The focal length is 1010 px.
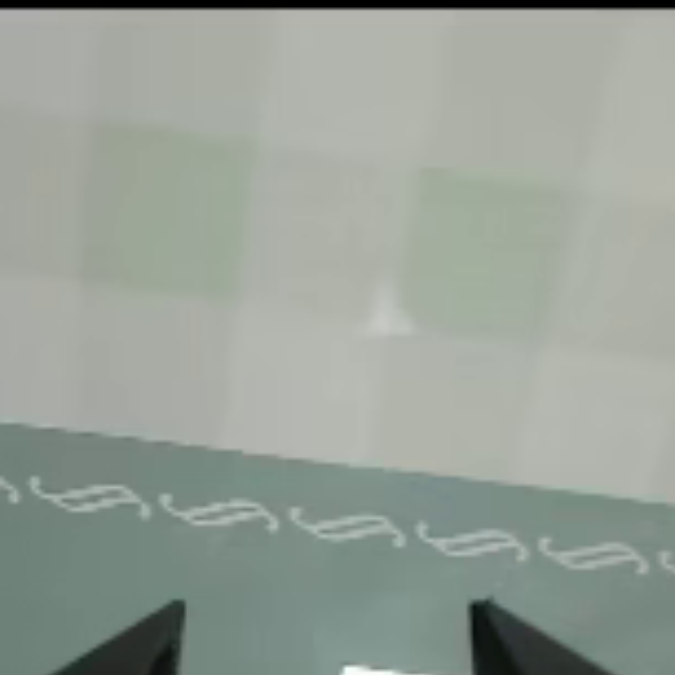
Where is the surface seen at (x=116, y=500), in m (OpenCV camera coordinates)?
(-0.061, 0.045, 0.276)

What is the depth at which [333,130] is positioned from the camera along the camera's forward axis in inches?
9.88

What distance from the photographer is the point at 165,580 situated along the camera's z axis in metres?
0.284

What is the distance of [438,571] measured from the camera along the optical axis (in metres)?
0.288

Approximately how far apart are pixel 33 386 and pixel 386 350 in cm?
9.3

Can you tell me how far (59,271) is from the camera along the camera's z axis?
0.841ft

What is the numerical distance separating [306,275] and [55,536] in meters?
0.102

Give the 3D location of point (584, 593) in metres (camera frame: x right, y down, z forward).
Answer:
(0.073, 0.075, 0.293)

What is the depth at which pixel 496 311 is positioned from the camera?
26.7 centimetres

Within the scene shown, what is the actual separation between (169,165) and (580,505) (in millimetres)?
146

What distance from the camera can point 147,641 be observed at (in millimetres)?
166

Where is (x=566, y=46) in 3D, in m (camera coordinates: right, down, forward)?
(0.054, -0.069, 0.249)

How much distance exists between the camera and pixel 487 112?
25.2 cm

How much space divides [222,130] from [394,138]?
42 millimetres

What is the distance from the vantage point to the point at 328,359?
0.268m

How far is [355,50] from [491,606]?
0.134 m

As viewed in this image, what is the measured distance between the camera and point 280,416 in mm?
272

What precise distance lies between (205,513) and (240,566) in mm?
19
